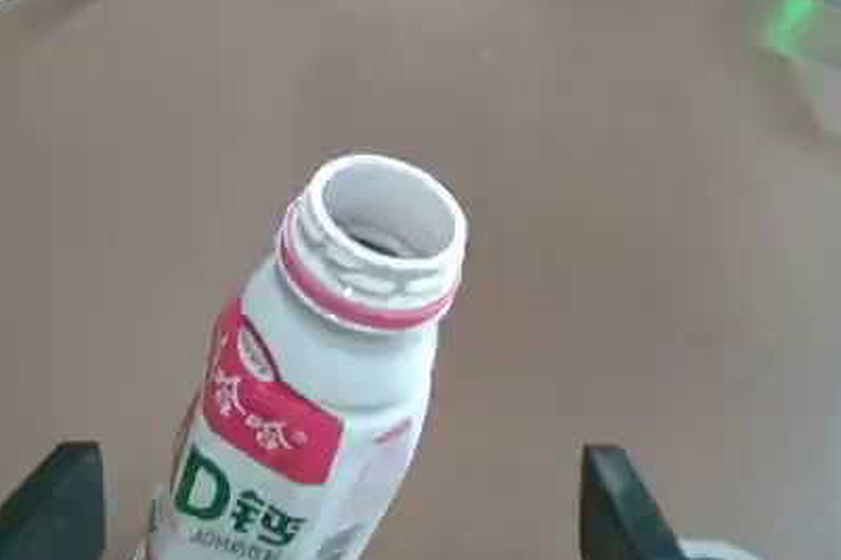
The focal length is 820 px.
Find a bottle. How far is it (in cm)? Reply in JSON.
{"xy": [296, 441], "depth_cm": 18.1}
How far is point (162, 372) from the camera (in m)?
0.355
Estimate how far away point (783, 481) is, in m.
0.423
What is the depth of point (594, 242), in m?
0.533
